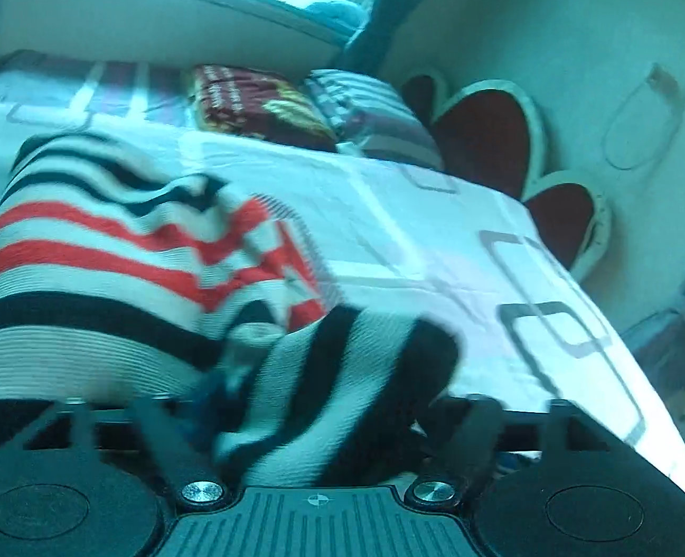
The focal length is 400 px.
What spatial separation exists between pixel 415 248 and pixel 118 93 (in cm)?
128.0

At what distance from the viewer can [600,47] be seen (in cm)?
119.9

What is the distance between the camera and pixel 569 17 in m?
1.301

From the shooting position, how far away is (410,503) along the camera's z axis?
0.197 feet

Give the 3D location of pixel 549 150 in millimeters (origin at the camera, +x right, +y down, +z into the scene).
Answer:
(874, -536, 1438)

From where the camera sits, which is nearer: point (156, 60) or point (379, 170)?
point (379, 170)

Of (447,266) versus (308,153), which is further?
(308,153)

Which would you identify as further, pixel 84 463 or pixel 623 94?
pixel 623 94

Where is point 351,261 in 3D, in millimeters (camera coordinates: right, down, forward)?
(9, -17, 384)

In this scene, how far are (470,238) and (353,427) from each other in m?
0.516

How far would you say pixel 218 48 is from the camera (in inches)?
62.03

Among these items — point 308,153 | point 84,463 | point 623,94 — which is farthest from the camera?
point 623,94

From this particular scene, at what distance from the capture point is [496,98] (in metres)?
1.585

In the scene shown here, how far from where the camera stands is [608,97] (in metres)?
1.200

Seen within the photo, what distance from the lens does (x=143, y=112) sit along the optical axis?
1108 mm

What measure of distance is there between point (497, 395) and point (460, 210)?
37.5cm

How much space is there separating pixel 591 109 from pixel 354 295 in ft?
5.073

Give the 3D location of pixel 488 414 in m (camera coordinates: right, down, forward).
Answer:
(0.038, 0.035, 0.094)

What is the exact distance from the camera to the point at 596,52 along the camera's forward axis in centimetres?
122.1

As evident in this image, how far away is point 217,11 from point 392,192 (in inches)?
61.39

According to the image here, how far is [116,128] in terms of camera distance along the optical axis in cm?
36.7

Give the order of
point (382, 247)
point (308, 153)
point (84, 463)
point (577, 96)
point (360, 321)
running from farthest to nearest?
point (577, 96)
point (308, 153)
point (382, 247)
point (360, 321)
point (84, 463)

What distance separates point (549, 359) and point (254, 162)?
1.424 ft
